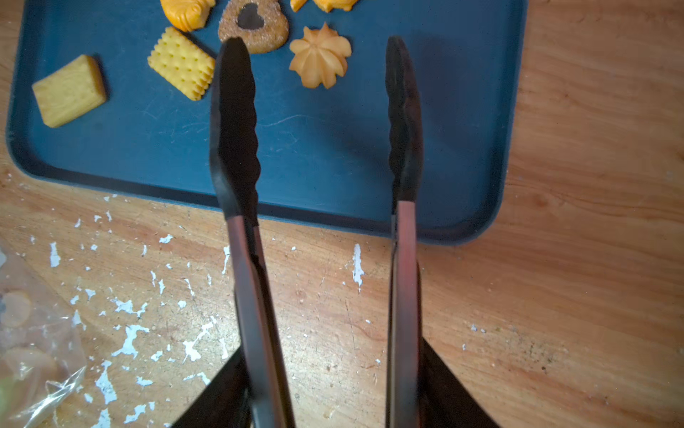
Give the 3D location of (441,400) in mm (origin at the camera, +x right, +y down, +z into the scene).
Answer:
(30, 49, 66)

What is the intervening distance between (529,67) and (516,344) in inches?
7.22

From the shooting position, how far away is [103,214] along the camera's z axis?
0.654 ft

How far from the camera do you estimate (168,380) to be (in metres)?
0.19

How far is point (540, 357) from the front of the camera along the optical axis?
0.17 m

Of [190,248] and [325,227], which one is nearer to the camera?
[325,227]

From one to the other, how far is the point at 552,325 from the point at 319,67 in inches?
9.28

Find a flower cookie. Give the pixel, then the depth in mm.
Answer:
(319, 56), 173 mm

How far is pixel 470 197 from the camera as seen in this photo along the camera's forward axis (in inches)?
6.71

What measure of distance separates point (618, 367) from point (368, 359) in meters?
0.17

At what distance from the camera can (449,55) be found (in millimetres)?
173

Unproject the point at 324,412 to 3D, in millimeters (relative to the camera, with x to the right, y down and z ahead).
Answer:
(-7, 142, 179)

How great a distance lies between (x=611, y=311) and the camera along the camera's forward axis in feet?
0.54

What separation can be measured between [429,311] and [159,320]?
0.21m

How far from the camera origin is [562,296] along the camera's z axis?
16.6cm

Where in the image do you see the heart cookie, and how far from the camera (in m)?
(255, 23), 0.175 m

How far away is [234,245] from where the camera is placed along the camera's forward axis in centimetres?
7.6

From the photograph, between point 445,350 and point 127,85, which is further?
point 127,85
